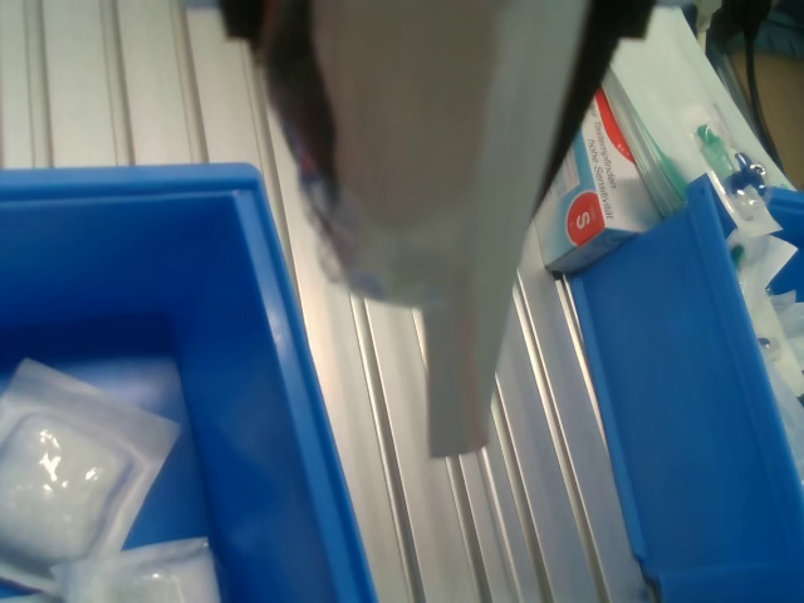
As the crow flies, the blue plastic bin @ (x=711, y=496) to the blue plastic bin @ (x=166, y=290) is 30.9 cm.
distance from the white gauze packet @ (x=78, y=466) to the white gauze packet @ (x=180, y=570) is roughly 5.8 cm
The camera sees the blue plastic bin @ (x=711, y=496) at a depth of 42.5 cm.
